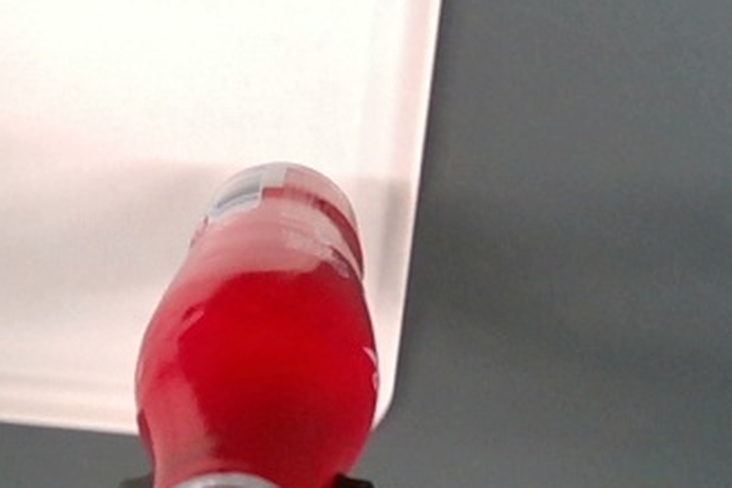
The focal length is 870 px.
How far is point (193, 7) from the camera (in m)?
0.34
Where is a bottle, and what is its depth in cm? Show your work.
Location: (256, 354)
Opposite edges: (144, 438), (356, 457)
Size in pixels = sqrt((356 - 144)**2 + (457 - 438)**2) = 213 px
Actual size ~ 4.0 cm
Distance = focal length * actual size / size in pixels = 870 * 4.0 / 213 = 16.3 cm
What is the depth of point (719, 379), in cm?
38.4
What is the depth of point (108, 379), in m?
0.39
